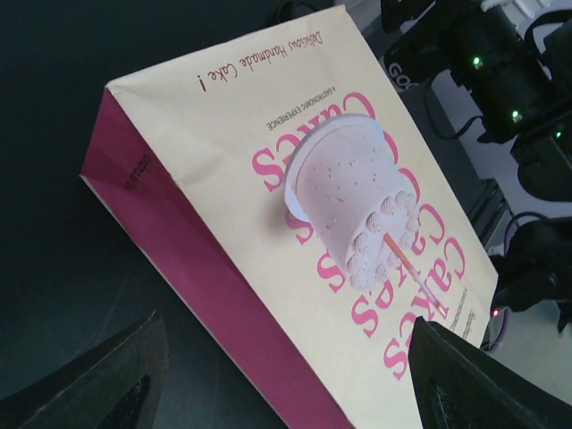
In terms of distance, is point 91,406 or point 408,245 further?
point 408,245

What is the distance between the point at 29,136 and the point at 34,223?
0.189ft

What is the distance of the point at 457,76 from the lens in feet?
1.08

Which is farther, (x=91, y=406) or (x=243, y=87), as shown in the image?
(x=243, y=87)

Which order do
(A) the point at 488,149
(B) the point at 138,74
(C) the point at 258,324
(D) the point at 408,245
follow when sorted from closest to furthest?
(B) the point at 138,74 < (C) the point at 258,324 < (D) the point at 408,245 < (A) the point at 488,149

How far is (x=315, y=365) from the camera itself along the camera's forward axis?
0.18 metres

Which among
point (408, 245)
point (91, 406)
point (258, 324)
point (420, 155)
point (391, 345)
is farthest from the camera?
point (420, 155)

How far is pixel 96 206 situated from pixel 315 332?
0.16 meters

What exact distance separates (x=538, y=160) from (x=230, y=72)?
0.27 metres

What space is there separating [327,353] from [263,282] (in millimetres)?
53

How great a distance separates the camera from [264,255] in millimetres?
174

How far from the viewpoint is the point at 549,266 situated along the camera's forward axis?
347 mm

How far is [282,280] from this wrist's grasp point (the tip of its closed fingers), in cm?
8.2

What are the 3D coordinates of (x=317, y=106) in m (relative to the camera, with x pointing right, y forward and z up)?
(0.020, 0.228, 0.071)

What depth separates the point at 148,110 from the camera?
6.07 inches

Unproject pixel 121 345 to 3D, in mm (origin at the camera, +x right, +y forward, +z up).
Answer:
(-36, 74, -28)

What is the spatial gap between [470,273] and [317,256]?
0.16m

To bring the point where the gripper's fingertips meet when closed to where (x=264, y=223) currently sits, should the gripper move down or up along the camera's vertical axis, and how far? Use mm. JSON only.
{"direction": "up", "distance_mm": 29}

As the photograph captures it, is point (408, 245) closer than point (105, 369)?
No

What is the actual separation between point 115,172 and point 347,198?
0.14 metres

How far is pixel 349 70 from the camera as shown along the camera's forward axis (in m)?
0.26

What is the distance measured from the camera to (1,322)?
185mm

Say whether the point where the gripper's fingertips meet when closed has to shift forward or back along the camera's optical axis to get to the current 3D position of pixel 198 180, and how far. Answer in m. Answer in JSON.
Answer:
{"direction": "forward", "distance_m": 0.066}

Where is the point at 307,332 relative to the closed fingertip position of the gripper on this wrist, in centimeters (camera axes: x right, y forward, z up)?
(0.9, 8.3, -2.6)

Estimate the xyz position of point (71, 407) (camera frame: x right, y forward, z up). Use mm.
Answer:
(-35, 57, -31)

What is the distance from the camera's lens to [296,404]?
22.0 centimetres

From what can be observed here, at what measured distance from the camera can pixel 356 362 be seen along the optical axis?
19.2 centimetres
